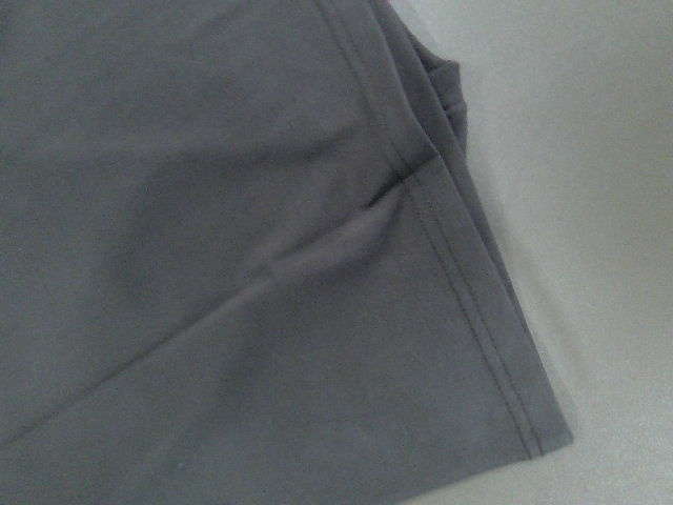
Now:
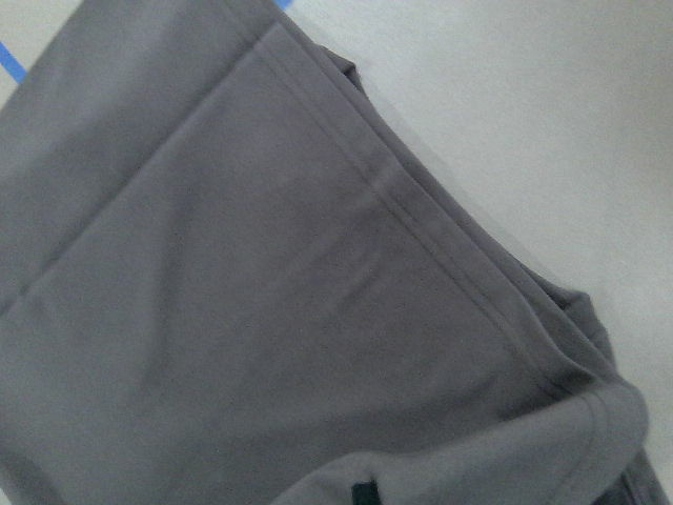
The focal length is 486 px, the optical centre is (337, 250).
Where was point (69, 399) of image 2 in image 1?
out of view
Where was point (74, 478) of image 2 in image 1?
out of view
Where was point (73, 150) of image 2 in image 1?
out of view
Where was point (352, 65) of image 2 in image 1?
out of view
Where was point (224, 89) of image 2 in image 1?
out of view
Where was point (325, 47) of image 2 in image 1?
out of view
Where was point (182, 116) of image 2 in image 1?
out of view
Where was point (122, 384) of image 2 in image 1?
out of view
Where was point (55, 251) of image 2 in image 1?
out of view
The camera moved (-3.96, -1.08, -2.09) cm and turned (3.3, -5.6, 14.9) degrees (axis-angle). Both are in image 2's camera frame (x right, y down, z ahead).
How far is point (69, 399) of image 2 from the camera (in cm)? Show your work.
Same point in image 1: out of view, so can't triangulate
Depth: about 30.2 cm
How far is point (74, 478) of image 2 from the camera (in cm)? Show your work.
Same point in image 1: out of view, so can't triangulate
Depth: about 30.4 cm
